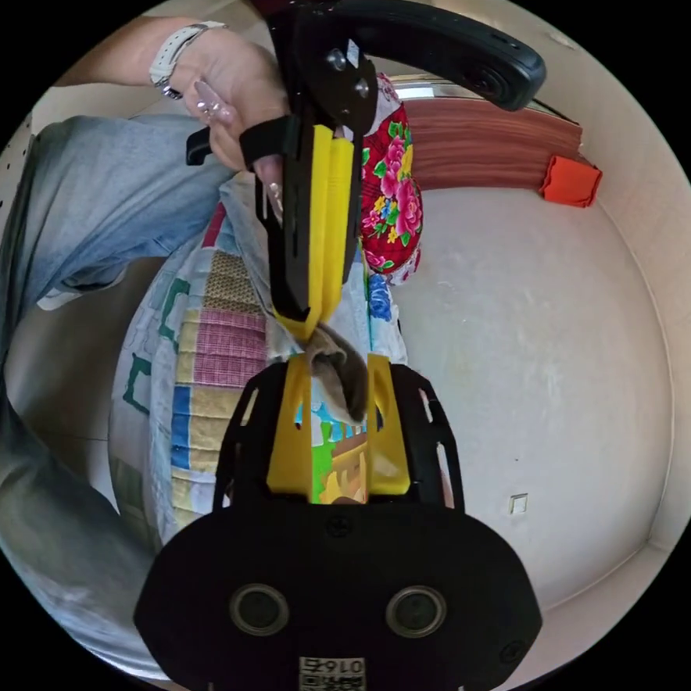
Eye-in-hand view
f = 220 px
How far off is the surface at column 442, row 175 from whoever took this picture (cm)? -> Close to 118.8 centimetres.
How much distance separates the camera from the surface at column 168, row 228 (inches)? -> About 9.6 inches from the camera.
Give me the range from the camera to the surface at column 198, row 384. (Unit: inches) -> 7.8 inches.
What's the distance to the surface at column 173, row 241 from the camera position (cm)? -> Looks like 28.4 centimetres.
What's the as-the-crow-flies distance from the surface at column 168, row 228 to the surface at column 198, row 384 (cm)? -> Just about 25.3 centimetres.
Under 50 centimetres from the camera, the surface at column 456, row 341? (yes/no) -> no
